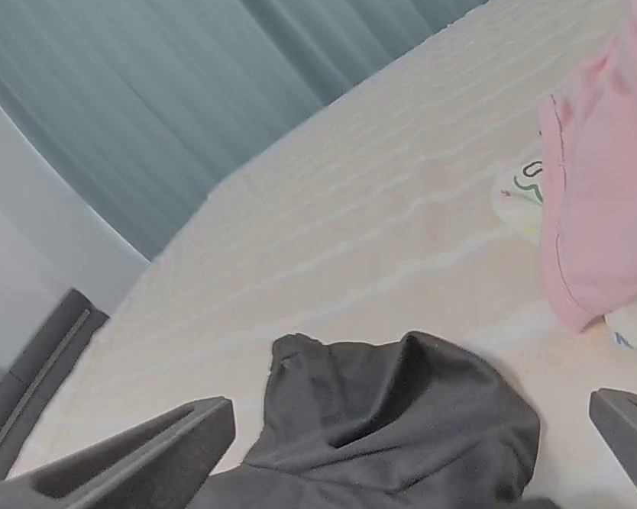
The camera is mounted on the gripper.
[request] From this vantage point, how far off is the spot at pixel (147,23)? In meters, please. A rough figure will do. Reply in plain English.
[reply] From the look of it, the spot at pixel (147,23) is 1.5 meters from the camera.
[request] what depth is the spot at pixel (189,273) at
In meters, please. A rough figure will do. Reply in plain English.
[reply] The camera is separated from the spot at pixel (189,273) by 0.8 meters.
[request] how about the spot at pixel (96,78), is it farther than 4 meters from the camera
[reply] no
